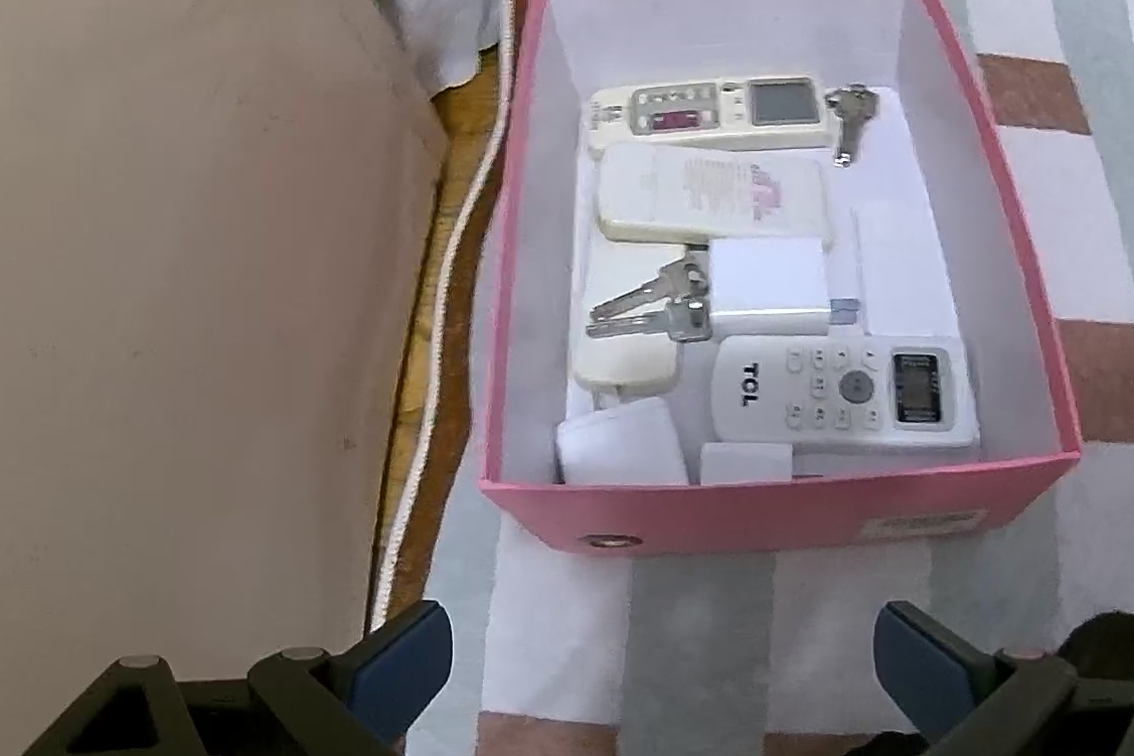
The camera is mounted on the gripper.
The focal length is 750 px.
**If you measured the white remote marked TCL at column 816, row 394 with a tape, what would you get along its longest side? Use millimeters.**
My estimate is 124 millimeters.

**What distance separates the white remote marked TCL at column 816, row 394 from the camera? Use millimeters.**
About 341 millimeters from the camera.

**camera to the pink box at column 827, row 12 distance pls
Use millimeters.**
It's roughly 369 millimeters from the lens.

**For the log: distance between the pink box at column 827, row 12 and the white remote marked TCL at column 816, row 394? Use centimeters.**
Straight line: 22.2 centimeters.

